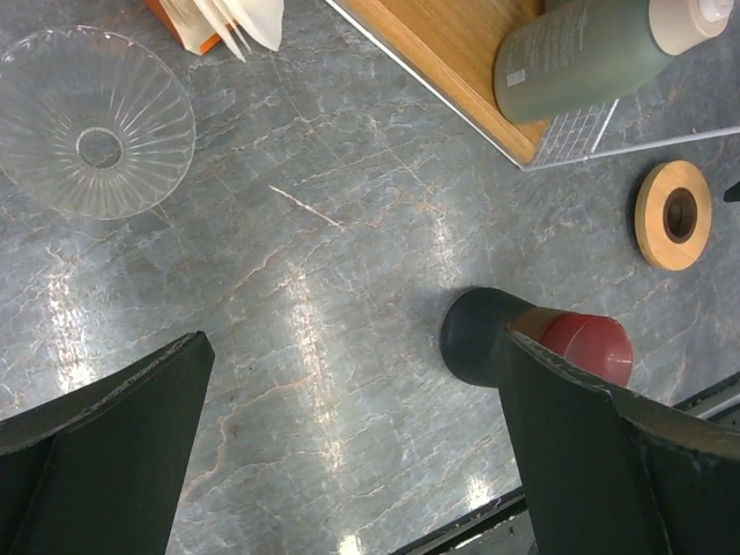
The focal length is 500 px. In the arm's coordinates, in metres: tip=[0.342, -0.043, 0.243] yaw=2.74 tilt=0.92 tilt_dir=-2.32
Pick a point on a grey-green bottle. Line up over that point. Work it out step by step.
Grey-green bottle: at (599, 45)
Going straight down, the gripper lands at: (221, 293)
Error right in the picture ~ 0.232 m
Error up in the picture ~ 0.172 m
Picture right, in the arm's axes = (cos(yaw), sin(yaw)) = (cos(2.74), sin(2.74)) = (-0.920, 0.391)
Picture up, in the arm's axes = (-sin(yaw), cos(yaw)) = (-0.391, -0.920)
Move = error right * picture right + error up * picture up = 0.232 * (-0.920, 0.391) + 0.172 * (-0.391, -0.920) = (-0.281, -0.068) m
New position = tip + move = (0.342, -0.043) + (-0.281, -0.068) = (0.061, -0.111) m
Length of the move = sqrt((-0.281)**2 + (-0.068)**2) = 0.289 m
Lined up already (within 0.02 m)? 0.289 >= 0.02, so no
